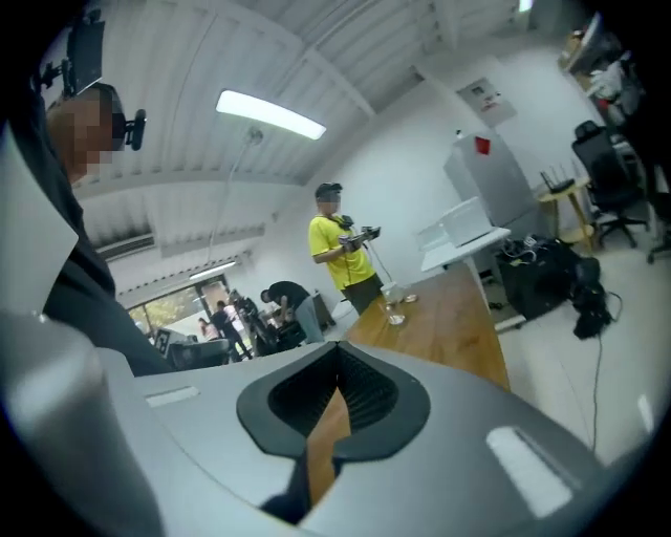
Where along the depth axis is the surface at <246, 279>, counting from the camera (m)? The surface at <246, 279> lies at roughly 4.67 m from the camera.
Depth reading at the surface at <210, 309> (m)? Measured from the camera, the surface at <210, 309> is 3.80 m away.
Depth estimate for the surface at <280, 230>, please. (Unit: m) The range from the camera to the surface at <280, 230> is 3.56 m.
